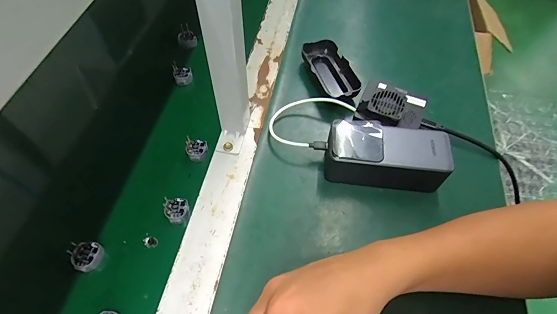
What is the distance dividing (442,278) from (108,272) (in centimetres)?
31.7

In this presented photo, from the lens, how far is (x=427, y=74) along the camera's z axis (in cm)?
89.8

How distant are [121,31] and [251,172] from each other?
24.68 inches

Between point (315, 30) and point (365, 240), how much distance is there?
76.3 cm

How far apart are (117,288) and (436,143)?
0.362 m

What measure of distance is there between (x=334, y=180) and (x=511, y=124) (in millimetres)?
840

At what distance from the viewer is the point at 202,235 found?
35.3cm

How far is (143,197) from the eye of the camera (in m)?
0.387

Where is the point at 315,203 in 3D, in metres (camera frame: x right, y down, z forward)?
(0.042, 0.053, 0.378)

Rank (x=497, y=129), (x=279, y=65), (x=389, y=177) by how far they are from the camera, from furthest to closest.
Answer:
1. (x=497, y=129)
2. (x=279, y=65)
3. (x=389, y=177)

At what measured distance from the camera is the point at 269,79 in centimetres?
47.3

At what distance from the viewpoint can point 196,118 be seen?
46.6cm

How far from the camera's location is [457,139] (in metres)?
0.415

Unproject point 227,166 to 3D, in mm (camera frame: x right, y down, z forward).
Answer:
(-61, 12, 397)

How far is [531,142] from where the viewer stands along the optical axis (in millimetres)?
934

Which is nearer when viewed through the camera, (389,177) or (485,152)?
(389,177)

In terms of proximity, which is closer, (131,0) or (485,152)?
(485,152)

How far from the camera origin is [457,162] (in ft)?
1.438

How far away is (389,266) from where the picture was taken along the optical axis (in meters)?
0.253

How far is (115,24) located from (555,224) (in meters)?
0.887

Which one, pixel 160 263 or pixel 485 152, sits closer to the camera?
pixel 160 263

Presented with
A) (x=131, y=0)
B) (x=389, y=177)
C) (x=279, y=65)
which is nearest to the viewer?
(x=389, y=177)

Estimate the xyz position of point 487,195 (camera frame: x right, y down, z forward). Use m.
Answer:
(0.288, 0.053, 0.458)
